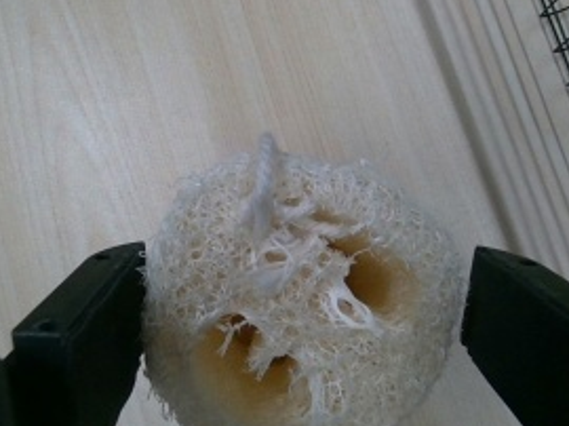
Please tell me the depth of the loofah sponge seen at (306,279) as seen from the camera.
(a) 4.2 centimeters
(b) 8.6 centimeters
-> b
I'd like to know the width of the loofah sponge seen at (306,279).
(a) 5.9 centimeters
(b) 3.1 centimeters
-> a
